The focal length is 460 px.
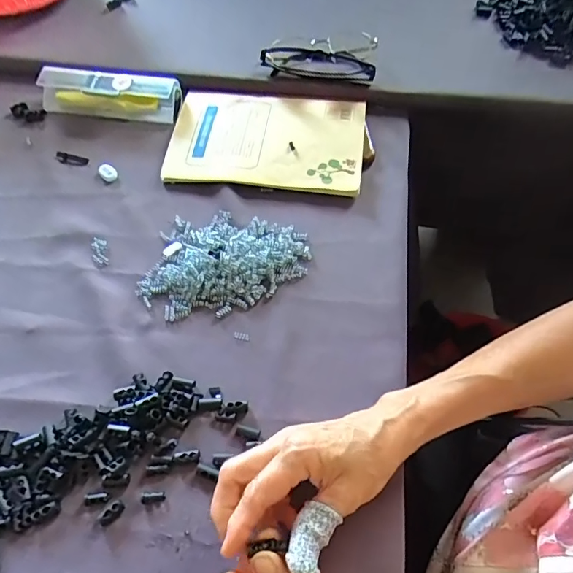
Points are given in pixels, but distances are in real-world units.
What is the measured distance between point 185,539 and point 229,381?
0.12m

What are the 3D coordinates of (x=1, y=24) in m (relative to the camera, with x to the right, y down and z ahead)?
(-0.372, -0.342, 0.655)

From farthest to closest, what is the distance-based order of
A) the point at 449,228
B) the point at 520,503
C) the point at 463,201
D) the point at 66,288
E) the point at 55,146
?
the point at 449,228
the point at 463,201
the point at 55,146
the point at 66,288
the point at 520,503

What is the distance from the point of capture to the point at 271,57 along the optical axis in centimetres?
58.5

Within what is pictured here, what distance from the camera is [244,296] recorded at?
0.42m

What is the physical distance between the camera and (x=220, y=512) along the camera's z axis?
29.0 centimetres

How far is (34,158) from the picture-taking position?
53.3 centimetres

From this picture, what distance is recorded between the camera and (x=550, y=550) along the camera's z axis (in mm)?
260

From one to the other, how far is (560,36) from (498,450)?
515mm

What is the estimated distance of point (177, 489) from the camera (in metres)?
0.34

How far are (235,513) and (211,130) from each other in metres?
0.41

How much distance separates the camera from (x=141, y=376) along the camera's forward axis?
385mm

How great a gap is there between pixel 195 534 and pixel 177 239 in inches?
10.44

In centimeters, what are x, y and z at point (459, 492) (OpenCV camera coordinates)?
(15.1, 18.0, 38.8)

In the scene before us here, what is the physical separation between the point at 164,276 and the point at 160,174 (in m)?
0.13

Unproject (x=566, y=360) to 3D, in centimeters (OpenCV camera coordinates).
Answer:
(20.4, 5.4, 32.5)

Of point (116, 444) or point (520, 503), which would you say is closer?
point (520, 503)

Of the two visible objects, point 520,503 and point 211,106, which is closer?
point 520,503

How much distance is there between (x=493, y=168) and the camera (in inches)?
23.71

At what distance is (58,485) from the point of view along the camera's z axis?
340mm

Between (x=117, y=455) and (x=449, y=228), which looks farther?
(x=449, y=228)

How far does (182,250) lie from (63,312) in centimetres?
11.8

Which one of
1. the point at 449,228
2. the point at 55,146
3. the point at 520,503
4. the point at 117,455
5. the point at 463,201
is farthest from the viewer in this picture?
the point at 449,228
